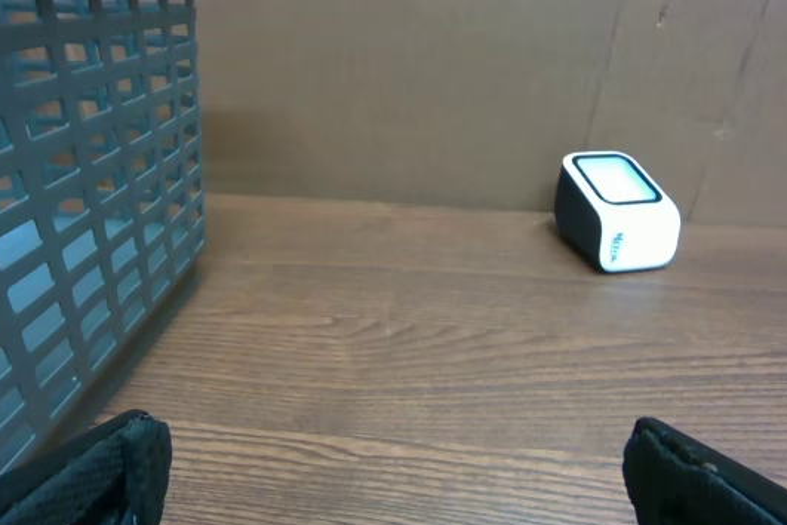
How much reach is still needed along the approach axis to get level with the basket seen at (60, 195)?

15.3 cm

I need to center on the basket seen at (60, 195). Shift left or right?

left

